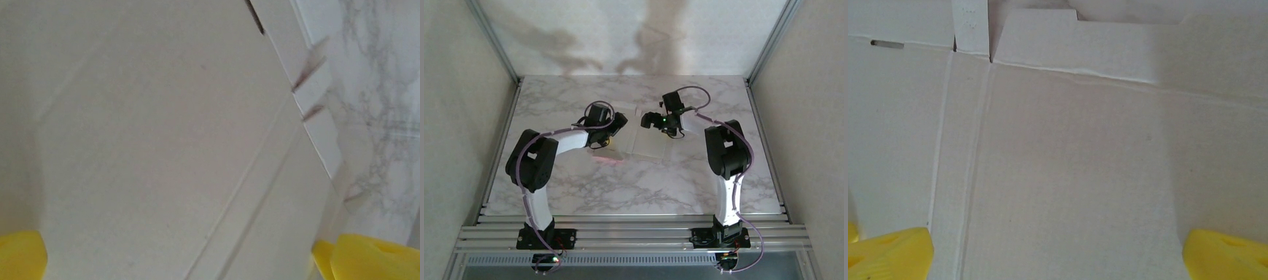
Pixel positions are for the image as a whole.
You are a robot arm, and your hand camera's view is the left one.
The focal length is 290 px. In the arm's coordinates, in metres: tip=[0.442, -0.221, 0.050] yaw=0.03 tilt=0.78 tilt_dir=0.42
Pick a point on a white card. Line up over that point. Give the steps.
White card: at (150, 152)
Going straight down, the gripper lands at: (130, 211)
Error right in the image ≈ 0.011 m
Error up in the image ≈ 0.025 m
Image right, in the arm's axes = (cos(yaw), sin(yaw)) = (cos(0.03), sin(0.03)) = (1.000, 0.030)
Image up, in the arm's axes = (-sin(yaw), cos(yaw)) = (-0.030, 1.000)
Move = error right × image right + error up × image up = 0.011 × (1.000, 0.030) + 0.025 × (-0.030, 1.000) = (0.010, 0.025) m
Target = tip + move = (0.442, -0.221) + (0.010, 0.025) = (0.452, -0.196) m
Distance to move = √(0.010² + 0.025²) = 0.027 m
Lined up to begin with (within 0.02 m)? 0.027 ≥ 0.02, so no
